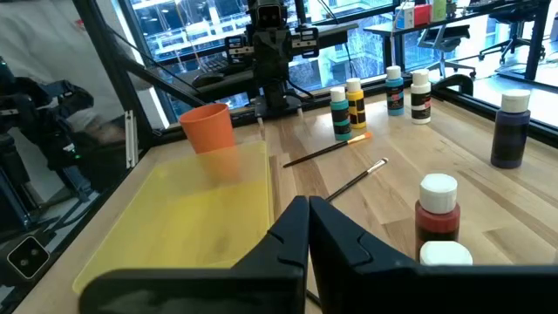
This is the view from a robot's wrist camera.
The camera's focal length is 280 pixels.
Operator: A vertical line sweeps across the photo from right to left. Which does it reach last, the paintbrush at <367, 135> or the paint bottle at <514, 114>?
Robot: the paintbrush
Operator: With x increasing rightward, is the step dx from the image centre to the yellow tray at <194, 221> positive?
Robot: no
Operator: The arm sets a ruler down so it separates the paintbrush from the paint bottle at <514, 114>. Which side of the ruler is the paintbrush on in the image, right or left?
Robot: left
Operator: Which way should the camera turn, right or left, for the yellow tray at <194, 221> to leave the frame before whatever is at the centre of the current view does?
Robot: right
